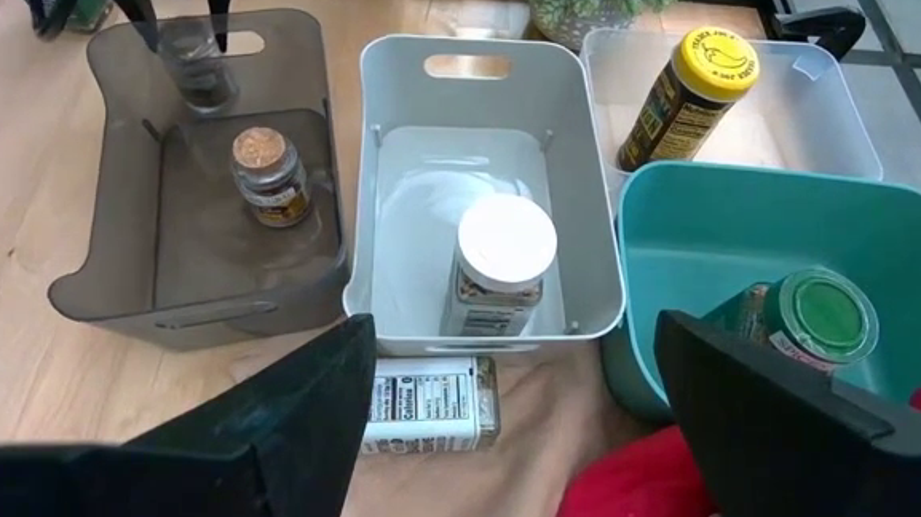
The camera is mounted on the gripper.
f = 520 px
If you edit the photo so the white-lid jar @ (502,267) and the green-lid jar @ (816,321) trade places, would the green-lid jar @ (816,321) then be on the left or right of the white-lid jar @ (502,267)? left
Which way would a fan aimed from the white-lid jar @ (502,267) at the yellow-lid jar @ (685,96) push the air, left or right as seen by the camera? right
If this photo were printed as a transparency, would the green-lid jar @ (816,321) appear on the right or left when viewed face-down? left
